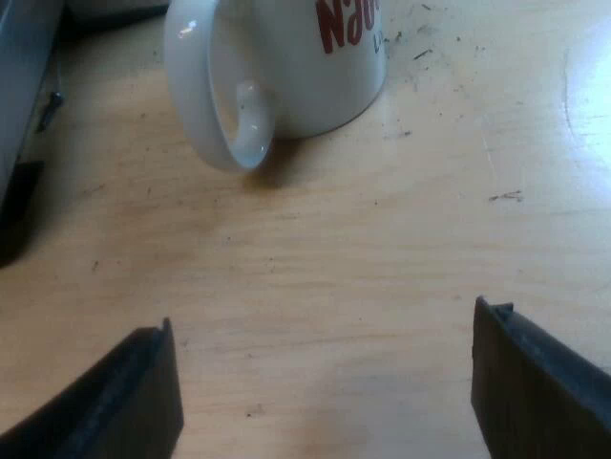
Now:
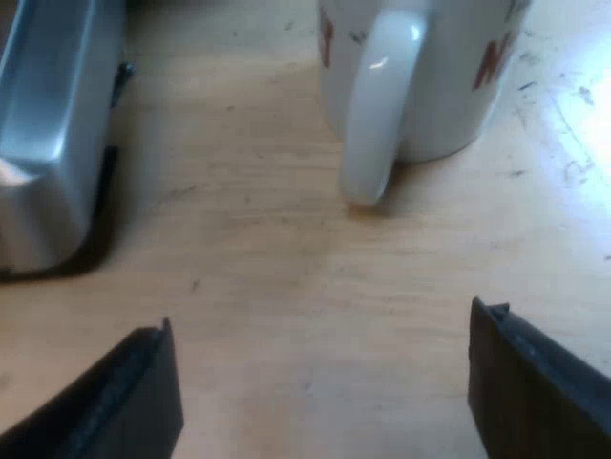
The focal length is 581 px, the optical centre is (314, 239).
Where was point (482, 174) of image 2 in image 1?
[371, 139]
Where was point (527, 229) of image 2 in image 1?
[410, 182]
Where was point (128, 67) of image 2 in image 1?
[58, 95]
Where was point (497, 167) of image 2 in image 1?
[386, 131]
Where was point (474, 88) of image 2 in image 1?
[326, 52]
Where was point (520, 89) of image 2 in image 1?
[415, 58]
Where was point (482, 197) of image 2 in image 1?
[369, 159]
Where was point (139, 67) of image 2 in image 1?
[71, 94]
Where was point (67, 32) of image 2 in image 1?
out of view
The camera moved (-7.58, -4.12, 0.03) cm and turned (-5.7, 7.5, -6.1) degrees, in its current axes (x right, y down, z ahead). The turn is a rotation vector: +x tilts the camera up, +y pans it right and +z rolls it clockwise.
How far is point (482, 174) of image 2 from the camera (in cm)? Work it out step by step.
In image 1: (371, 139)
Lens distortion: small
Corrected for the turn = (371, 139) rotated by (5.7, -7.5, 6.1) degrees = (309, 82)
Disparity in x = 309 − 482 = -173 px
Pixels from centre = 309 − 314 = -5 px
Depth = (focal length × move right − pixels from centre × move ahead) ÷ disparity = (581 × (-7.58) − (-5) × 0.03) ÷ (-173) = (-4403.98 − (-0.15)) ÷ (-173) = -4403.83 ÷ (-173) = 25.5 cm
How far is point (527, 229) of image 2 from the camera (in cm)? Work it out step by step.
In image 1: (410, 182)
Lens distortion: small
Corrected for the turn = (410, 182) rotated by (5.7, -7.5, 6.1) degrees = (343, 131)
Disparity in x = 343 − 527 = -184 px
Pixels from centre = 343 − 314 = 29 px
Depth = (focal length × move right − pixels from centre × move ahead) ÷ disparity = (581 × (-7.58) − 29 × 0.03) ÷ (-184) = (-4403.98 − 0.87) ÷ (-184) = -4404.85 ÷ (-184) = 23.9 cm
